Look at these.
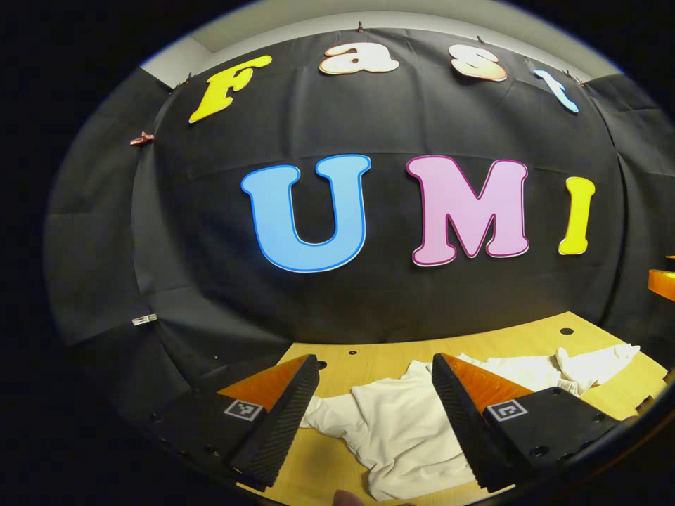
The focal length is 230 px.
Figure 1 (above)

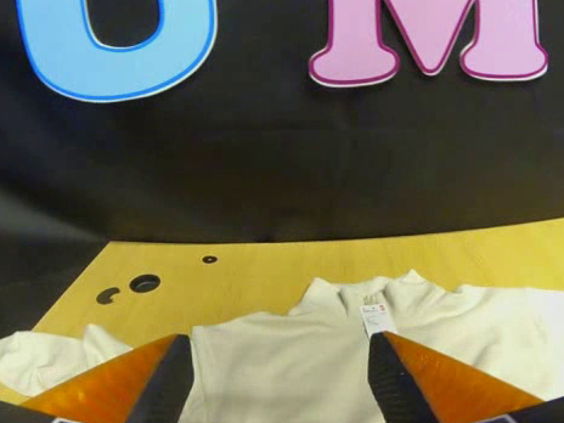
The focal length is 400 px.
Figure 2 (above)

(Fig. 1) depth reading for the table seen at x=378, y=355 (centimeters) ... 64
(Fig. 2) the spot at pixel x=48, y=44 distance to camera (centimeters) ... 43
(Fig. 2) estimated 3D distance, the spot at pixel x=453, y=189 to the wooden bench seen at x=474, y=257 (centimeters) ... 14
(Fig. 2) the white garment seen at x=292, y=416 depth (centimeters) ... 36
